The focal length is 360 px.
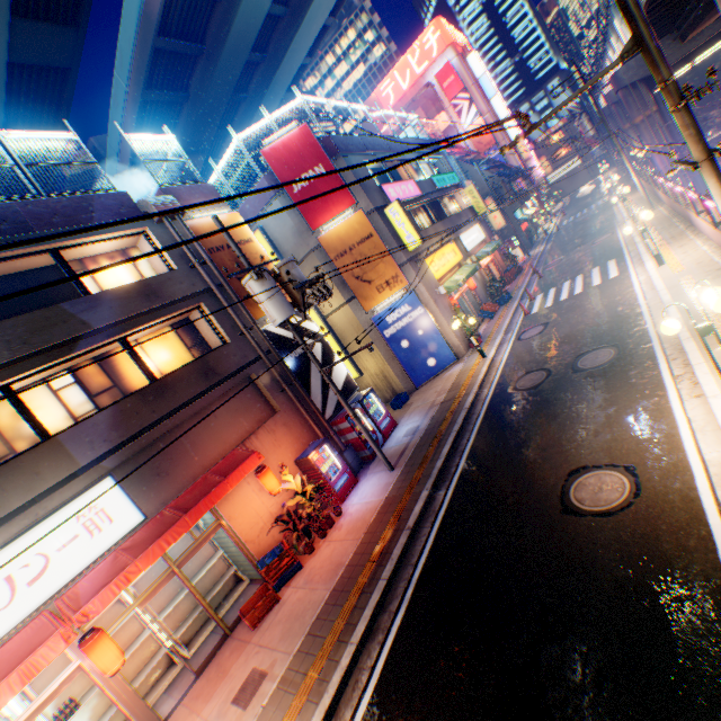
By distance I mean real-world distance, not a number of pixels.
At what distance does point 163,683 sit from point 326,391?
31.5ft

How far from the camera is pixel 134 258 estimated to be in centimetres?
325

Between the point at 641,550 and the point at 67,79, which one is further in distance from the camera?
the point at 67,79

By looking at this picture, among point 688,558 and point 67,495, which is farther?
point 67,495

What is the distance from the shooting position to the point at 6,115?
2114 cm

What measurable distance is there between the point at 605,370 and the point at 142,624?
14714 mm

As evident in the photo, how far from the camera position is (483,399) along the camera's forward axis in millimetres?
13461

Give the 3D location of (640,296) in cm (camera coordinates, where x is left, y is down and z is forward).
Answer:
(-1023, -233, 1317)

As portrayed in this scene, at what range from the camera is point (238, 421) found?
39.7ft

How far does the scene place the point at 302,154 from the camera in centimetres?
1705

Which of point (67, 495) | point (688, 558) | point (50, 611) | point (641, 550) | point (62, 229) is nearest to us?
point (688, 558)

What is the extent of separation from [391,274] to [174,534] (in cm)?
1399

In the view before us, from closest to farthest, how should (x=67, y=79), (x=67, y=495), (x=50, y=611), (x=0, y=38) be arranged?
(x=50, y=611)
(x=67, y=495)
(x=0, y=38)
(x=67, y=79)

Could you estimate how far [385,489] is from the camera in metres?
11.5

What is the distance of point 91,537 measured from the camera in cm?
848

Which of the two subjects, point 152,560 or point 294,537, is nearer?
point 152,560

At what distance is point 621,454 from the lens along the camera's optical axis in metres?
7.38

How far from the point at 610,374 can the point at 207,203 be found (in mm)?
10853

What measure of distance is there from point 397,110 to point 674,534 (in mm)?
69516

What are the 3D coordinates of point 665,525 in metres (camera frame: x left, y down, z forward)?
(-4.77, 2.58, 5.64)

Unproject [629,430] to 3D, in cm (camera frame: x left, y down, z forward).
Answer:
(-582, 153, 781)

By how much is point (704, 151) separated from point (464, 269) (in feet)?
57.1

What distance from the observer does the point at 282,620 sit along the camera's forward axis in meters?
8.86
